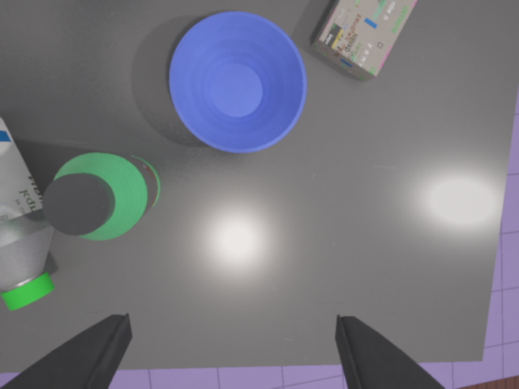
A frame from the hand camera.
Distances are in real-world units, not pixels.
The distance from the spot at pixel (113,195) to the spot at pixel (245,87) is 15.8 cm.
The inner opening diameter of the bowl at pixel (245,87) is 9.9 cm.
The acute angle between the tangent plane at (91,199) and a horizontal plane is 0°.
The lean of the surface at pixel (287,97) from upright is 47°.
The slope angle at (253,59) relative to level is 42°.
